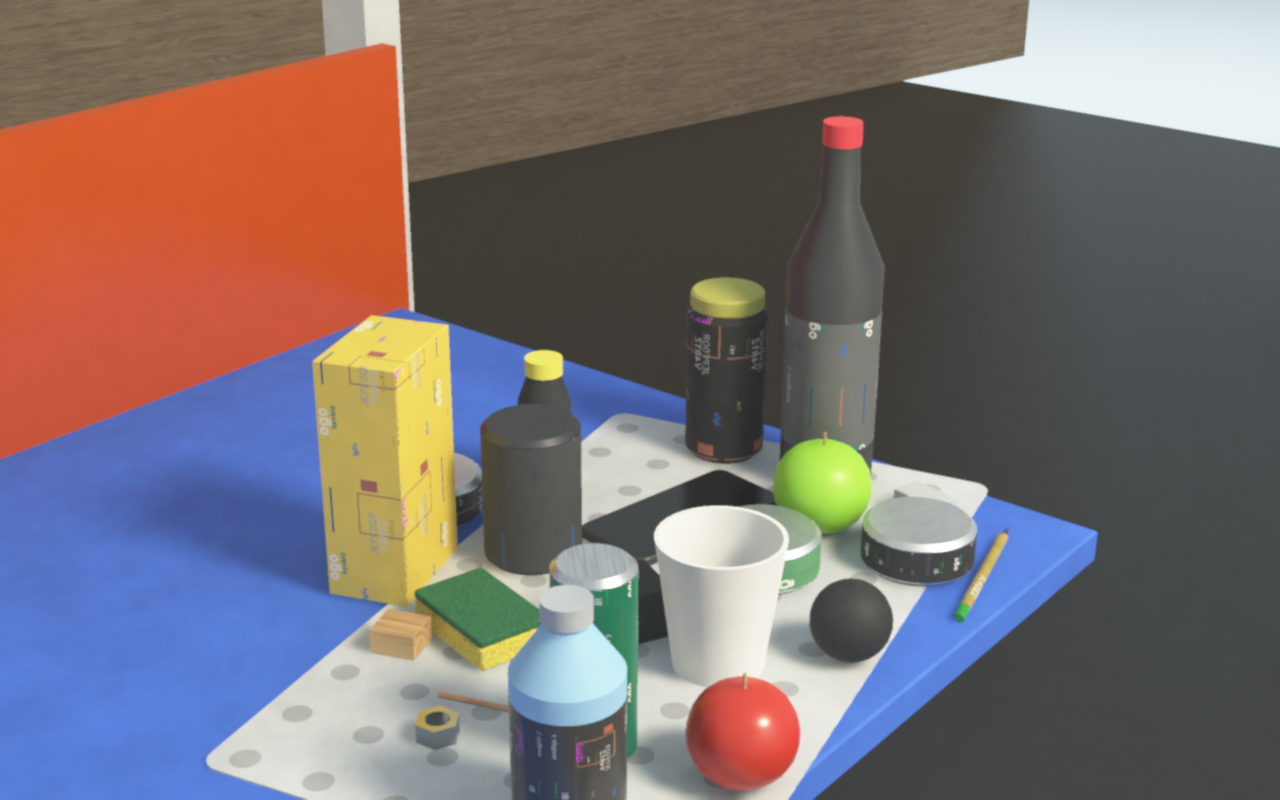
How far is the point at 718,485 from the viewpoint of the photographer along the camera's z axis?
1.422 m

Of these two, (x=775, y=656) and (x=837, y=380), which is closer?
(x=775, y=656)

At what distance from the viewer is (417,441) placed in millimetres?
1238

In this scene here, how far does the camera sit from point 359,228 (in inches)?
68.62

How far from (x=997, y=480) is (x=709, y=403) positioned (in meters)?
1.963

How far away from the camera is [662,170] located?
5.190 metres

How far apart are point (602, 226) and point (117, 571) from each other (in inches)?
136.09

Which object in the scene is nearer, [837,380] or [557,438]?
[557,438]

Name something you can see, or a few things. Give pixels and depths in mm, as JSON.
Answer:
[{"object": "nut", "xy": [437, 727], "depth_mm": 1098}]

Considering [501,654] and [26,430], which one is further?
[26,430]

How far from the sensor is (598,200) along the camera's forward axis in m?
4.915

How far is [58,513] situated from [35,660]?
0.728ft

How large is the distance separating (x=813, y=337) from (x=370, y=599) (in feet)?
1.297

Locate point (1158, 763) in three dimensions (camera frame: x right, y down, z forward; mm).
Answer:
(734, 515, 2486)

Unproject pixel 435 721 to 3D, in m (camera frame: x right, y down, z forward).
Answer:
(-0.130, 0.205, 1.117)

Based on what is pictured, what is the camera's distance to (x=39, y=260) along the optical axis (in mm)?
1464

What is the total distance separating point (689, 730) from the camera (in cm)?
105.2

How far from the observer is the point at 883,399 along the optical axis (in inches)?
143.92
